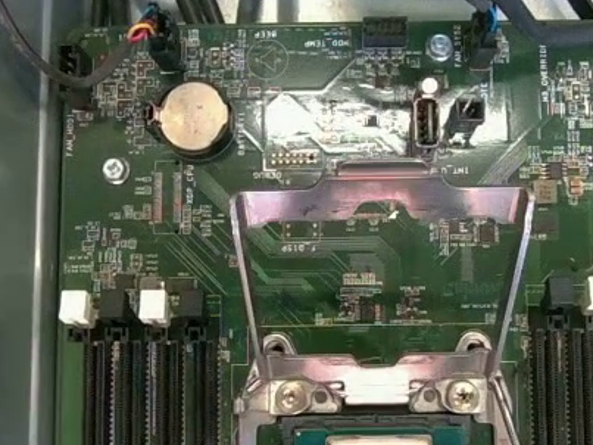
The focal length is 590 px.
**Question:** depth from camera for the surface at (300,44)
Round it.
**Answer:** 0.18 metres

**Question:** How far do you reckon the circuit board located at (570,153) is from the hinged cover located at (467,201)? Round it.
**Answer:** 0.03 metres

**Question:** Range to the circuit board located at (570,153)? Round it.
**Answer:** 0.16 metres

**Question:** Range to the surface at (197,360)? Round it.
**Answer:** 0.16 metres

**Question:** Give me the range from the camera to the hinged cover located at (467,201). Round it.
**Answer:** 0.16 metres

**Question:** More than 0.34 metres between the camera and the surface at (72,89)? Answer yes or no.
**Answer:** No

